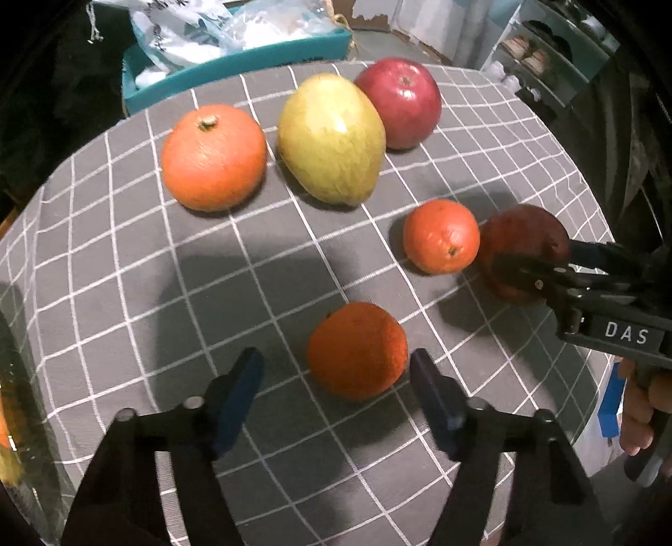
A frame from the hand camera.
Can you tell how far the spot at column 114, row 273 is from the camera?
Roughly 0.114 meters

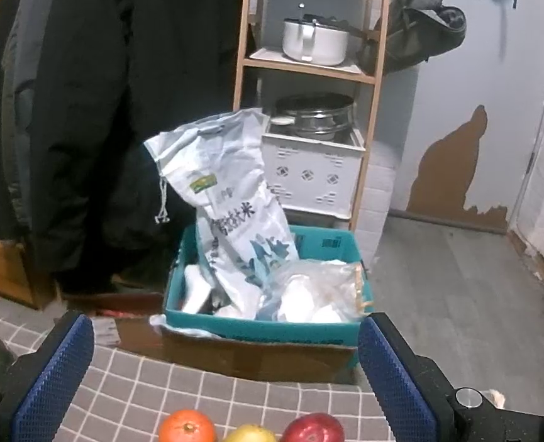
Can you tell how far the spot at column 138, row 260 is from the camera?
Roughly 1.030 meters

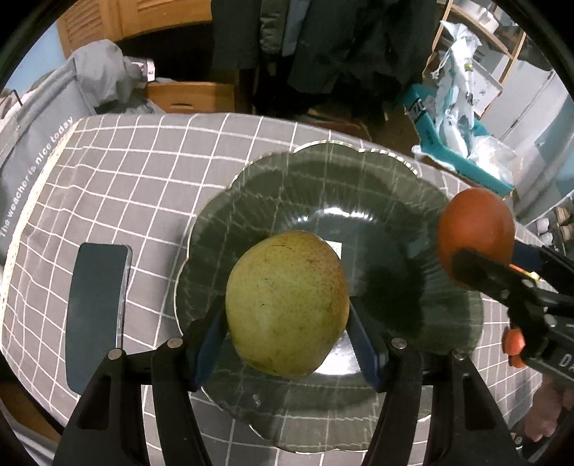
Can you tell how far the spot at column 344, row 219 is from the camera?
Roughly 0.201 meters

